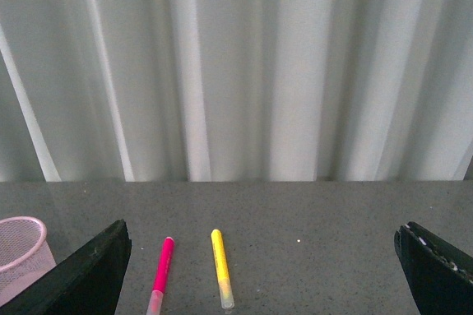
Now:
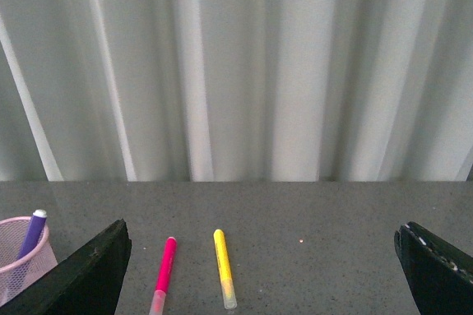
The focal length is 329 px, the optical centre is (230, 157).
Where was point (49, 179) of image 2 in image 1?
[47, 180]
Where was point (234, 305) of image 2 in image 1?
[232, 305]
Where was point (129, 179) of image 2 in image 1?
[127, 180]
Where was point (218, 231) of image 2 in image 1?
[215, 231]
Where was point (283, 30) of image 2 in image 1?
[280, 30]
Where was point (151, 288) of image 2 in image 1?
[149, 288]
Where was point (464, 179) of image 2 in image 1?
[461, 178]
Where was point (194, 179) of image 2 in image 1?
[192, 179]
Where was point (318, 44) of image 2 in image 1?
[315, 44]
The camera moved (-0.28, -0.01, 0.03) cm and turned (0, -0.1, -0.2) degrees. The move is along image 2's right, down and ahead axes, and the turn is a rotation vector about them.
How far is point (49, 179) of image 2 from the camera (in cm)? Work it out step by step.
Same point in image 1: (47, 180)
Lens distortion: small
Without the rotation = (47, 180) rotated by (0, 0.1, 0.2) degrees = (48, 179)
Parallax in x = 48 - 49 = -1 px, too small to triangulate
Depth by eye ≈ 66.6 cm
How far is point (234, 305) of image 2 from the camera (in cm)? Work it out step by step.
Same point in image 1: (232, 305)
Lens distortion: small
Without the rotation = (232, 305) rotated by (0, 0.1, 0.2) degrees = (232, 305)
Parallax in x = 232 - 234 = -2 px, too small to triangulate
Depth by eye ≈ 39.7 cm
